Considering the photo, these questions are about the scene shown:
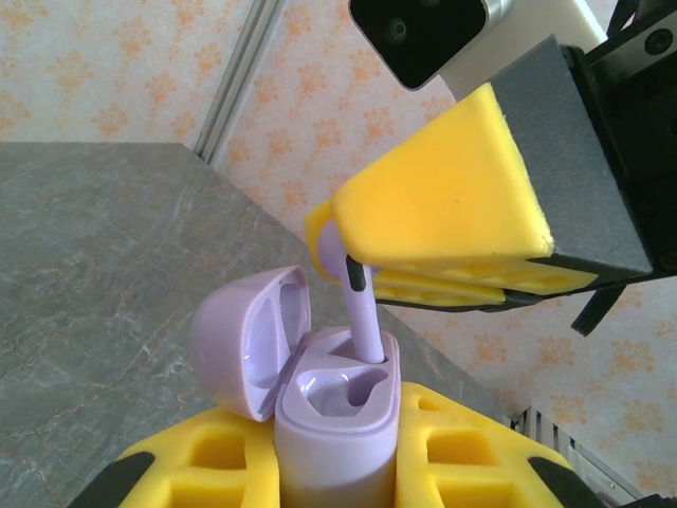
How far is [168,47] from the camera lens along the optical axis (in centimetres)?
61.1

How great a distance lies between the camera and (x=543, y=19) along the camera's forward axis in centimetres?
12.8

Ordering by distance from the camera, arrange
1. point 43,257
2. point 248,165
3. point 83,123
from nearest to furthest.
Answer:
point 43,257 < point 83,123 < point 248,165

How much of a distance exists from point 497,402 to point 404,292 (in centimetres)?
58.3

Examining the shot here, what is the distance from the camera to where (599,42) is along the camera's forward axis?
124mm

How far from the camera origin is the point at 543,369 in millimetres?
635

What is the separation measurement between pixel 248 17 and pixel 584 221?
0.750 meters

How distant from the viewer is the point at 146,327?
0.396 metres

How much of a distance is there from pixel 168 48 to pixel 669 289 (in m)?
0.775

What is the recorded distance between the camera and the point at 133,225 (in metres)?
0.506

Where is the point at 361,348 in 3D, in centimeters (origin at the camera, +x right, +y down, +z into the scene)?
(0.5, 1.8, 8.2)

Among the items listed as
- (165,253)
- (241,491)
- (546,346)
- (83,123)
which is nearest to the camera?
(241,491)

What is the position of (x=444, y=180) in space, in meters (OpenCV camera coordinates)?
(0.021, -0.014, 0.079)

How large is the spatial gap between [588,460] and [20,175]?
2.775 feet

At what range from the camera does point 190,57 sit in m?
0.657

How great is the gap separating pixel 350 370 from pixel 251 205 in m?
0.655

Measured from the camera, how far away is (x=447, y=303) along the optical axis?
0.128 metres

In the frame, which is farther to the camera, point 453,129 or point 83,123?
point 83,123

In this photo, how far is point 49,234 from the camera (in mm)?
425

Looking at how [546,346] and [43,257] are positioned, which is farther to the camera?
[546,346]

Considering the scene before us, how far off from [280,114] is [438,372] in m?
0.502

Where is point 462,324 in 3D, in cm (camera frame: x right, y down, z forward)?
(21.0, 11.3, 67.4)

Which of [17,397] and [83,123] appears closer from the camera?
[17,397]
